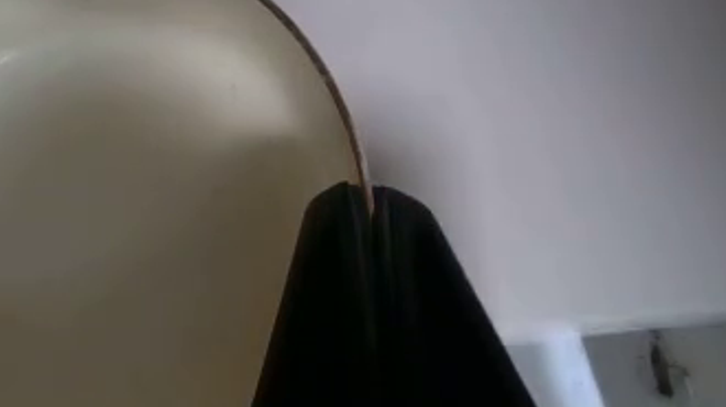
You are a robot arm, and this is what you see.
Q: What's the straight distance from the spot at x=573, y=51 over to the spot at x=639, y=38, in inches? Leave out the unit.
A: 0.6
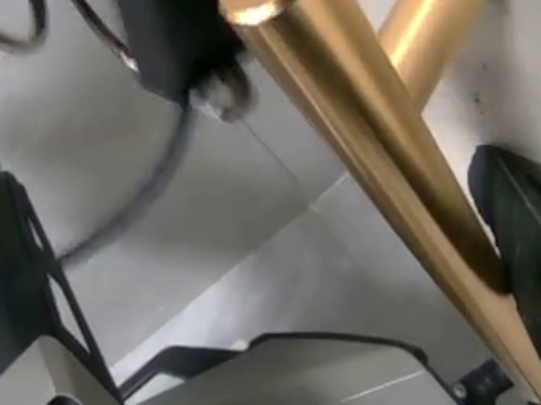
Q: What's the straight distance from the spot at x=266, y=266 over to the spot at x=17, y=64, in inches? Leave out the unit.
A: 18.3
